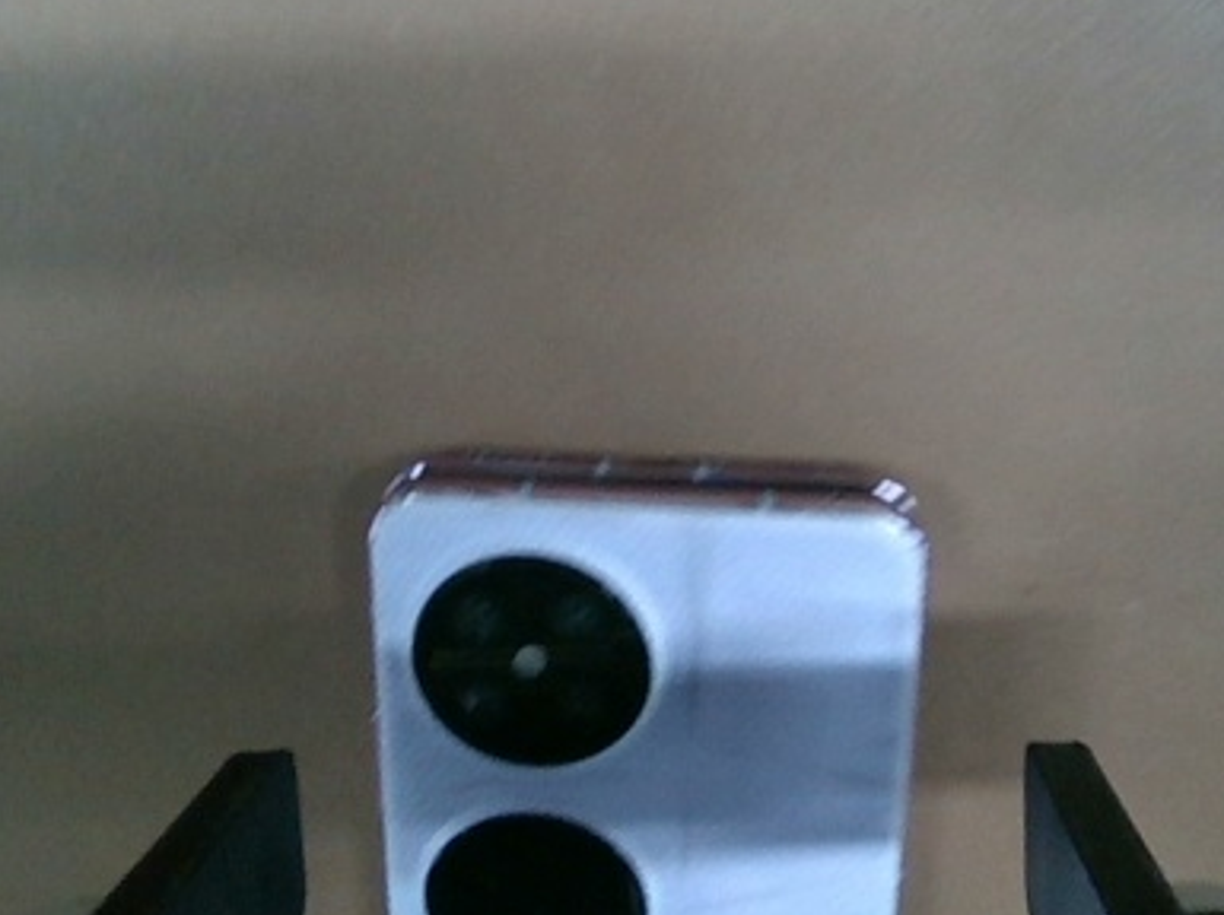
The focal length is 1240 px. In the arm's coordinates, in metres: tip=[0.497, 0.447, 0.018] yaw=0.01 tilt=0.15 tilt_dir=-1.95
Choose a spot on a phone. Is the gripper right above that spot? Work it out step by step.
Phone: at (656, 745)
Spot straight below the gripper: (665, 760)
Offset right in the picture ≈ -0.001 m
Offset up in the picture ≈ 0.003 m
Picture right, in the arm's axes = (cos(yaw), sin(yaw)) = (cos(0.01), sin(0.01)) = (1.000, 0.010)
Picture up, in the arm's axes = (-sin(yaw), cos(yaw)) = (-0.010, 1.000)
Move = offset right × picture right + offset up × picture up = -0.001 × (1.000, 0.010) + 0.003 × (-0.010, 1.000) = (-0.001, 0.003) m
New position = tip + move = (0.497, 0.447) + (-0.001, 0.003) = (0.496, 0.450) m
Length of the move = √((-0.001)² + 0.003²) = 0.003 m
Lined up (within 0.02 m)? 0.003 < 0.02, so yes
